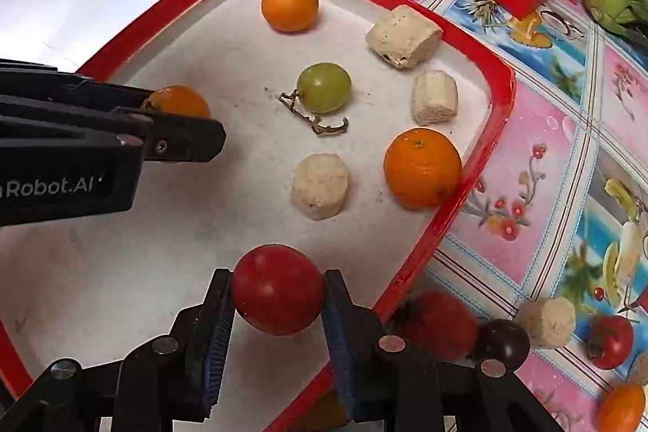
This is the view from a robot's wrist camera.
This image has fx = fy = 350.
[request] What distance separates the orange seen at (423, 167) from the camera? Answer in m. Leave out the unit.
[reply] 0.136
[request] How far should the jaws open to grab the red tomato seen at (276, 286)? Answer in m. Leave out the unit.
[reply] 0.030
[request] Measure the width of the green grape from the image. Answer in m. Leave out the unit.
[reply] 0.028
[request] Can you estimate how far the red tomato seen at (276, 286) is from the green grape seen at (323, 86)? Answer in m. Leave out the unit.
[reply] 0.103
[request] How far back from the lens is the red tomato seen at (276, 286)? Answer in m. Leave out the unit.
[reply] 0.100
